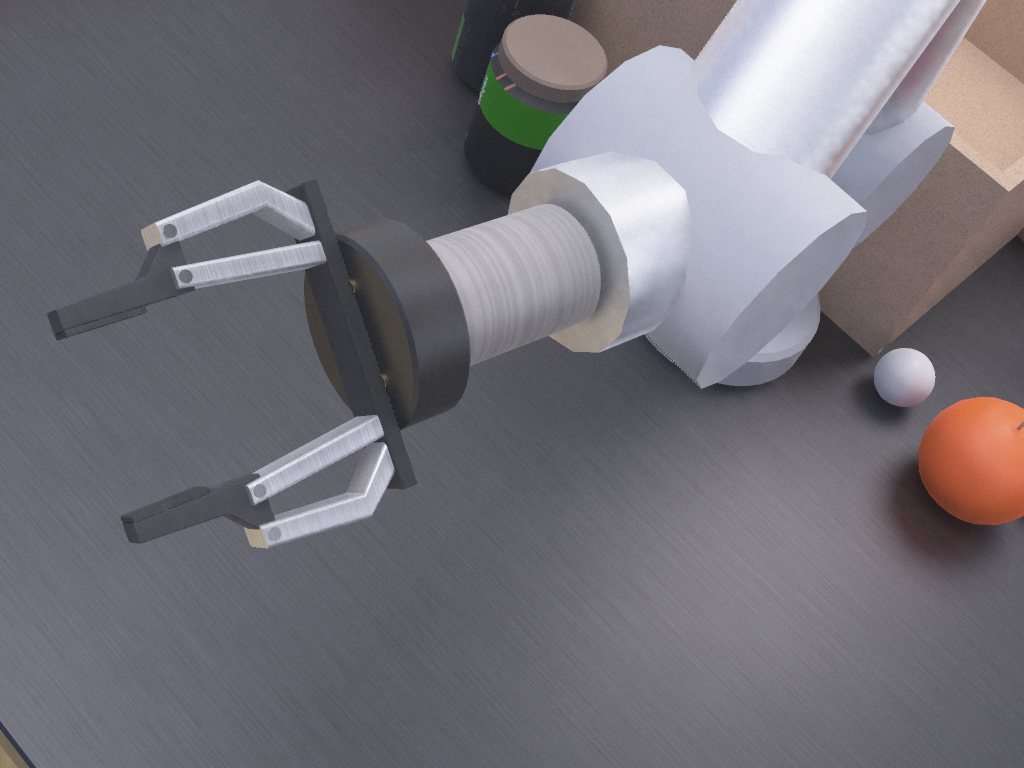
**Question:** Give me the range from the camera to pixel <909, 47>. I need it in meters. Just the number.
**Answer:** 0.511

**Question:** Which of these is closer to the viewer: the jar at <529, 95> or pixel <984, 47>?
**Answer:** jar at <529, 95>

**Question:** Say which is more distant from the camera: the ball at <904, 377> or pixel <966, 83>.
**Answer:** pixel <966, 83>

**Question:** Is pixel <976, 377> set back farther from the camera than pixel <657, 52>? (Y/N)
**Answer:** Y

